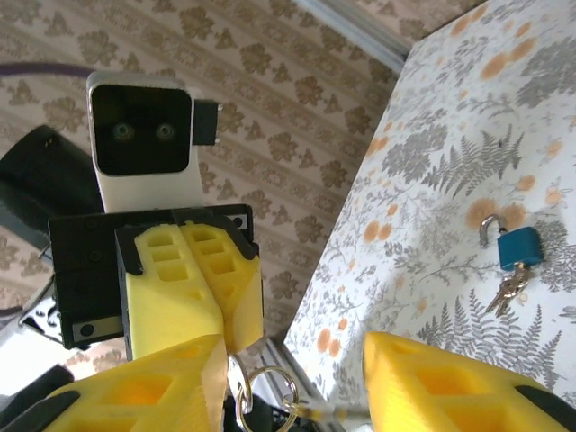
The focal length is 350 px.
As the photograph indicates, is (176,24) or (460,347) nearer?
(460,347)

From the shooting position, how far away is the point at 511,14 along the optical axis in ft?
1.68

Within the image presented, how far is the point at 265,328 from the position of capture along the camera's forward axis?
0.81 m

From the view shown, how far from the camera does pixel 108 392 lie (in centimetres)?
6.4

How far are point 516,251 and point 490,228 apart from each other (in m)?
0.06

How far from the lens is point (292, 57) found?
2.548ft

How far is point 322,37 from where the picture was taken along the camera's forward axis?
0.79 m

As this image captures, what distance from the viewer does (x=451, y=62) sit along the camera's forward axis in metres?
0.61

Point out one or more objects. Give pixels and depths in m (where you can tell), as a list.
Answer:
- key ring (267, 390)
- blue padlock (517, 247): 0.337 m

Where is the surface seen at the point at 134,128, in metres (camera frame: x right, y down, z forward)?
(-0.071, -0.040, 0.159)

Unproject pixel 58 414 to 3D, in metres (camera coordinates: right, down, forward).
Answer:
(-0.039, 0.033, 0.058)

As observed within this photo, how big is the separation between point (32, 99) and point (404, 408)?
793 mm

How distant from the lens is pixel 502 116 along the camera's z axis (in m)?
0.45

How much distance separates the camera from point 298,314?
2.369 feet

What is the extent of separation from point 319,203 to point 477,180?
41.9 centimetres

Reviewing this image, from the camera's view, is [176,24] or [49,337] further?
[176,24]

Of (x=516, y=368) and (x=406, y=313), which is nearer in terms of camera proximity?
(x=516, y=368)

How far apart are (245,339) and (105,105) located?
11.4 cm
